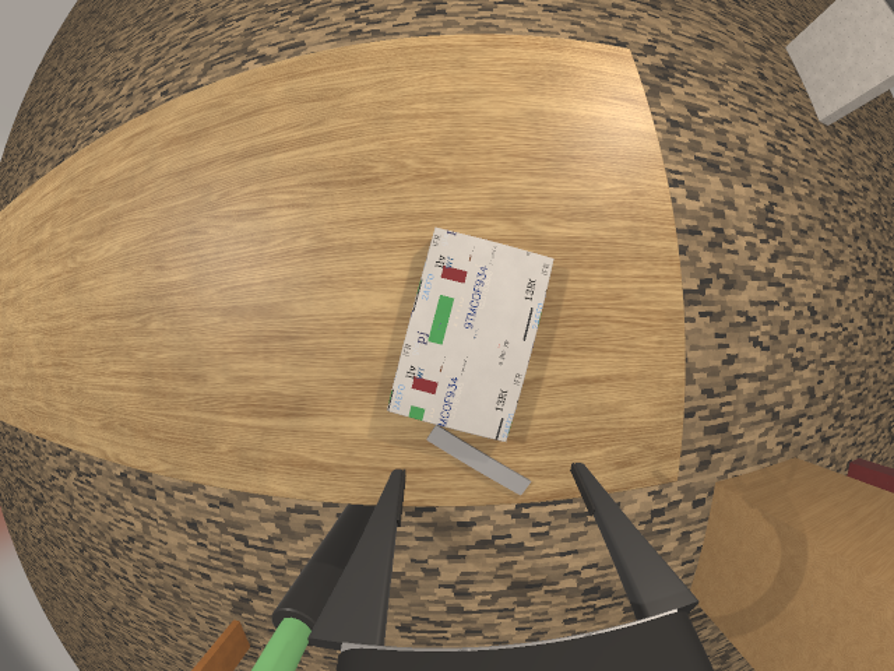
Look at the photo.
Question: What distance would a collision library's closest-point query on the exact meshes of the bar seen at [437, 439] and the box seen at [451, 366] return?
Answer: 6 mm

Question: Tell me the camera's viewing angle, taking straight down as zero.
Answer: 2 deg

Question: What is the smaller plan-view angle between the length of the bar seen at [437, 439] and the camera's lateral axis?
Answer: 33 deg

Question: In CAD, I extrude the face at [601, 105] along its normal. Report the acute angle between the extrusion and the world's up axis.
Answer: 0 deg

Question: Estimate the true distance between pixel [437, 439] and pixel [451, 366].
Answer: 92 mm

